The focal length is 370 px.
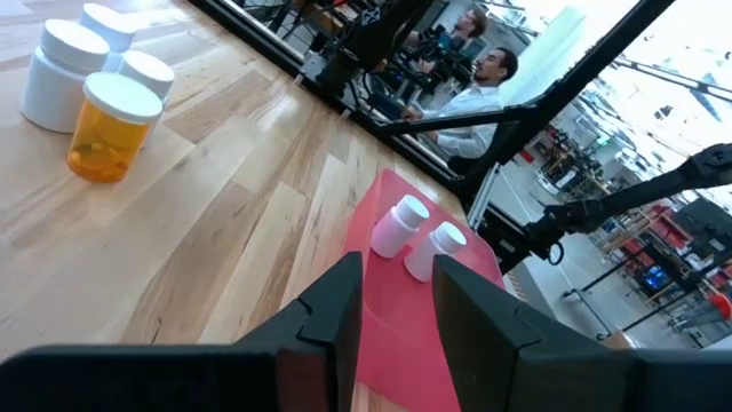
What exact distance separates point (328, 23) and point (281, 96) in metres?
1.14

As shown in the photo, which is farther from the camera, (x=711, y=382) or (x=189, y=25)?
(x=189, y=25)

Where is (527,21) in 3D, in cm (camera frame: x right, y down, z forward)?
(176.2, -208.1, 406.2)

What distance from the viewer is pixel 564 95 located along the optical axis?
0.71 m

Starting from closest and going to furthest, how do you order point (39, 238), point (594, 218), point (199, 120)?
point (39, 238) < point (199, 120) < point (594, 218)

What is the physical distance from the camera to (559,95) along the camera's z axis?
716mm

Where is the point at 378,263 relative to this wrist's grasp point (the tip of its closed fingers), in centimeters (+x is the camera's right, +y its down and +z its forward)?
(0.1, 4.4, 32.0)

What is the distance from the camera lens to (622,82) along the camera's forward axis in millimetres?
4090

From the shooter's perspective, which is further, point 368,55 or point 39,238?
point 368,55

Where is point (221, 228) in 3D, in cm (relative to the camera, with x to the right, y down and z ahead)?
(-12.6, 1.6, 31.5)

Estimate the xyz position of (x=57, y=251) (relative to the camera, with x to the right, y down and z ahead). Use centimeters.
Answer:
(-18.7, 2.5, 22.0)

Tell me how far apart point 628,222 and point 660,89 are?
5.028ft

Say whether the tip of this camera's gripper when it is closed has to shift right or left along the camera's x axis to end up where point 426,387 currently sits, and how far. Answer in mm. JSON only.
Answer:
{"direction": "right", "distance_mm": 34}

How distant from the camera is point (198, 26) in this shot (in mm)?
594

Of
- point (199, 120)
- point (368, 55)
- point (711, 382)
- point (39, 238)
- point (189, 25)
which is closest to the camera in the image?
point (711, 382)

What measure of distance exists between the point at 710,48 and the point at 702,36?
6.18 inches

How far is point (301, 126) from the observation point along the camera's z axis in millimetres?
571

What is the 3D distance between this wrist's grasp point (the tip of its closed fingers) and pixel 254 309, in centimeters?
20.2

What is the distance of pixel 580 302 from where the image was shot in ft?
10.81

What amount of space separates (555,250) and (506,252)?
0.607 feet

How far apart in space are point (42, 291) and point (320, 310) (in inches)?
8.43

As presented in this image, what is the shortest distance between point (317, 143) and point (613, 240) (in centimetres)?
406.4

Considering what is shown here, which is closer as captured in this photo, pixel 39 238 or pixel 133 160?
pixel 39 238

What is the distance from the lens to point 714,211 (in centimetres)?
316.7

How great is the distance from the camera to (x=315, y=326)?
0.211 ft

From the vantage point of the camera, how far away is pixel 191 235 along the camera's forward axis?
291 mm

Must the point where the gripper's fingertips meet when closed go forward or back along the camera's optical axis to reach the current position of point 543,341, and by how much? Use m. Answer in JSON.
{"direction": "back", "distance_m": 0.049}
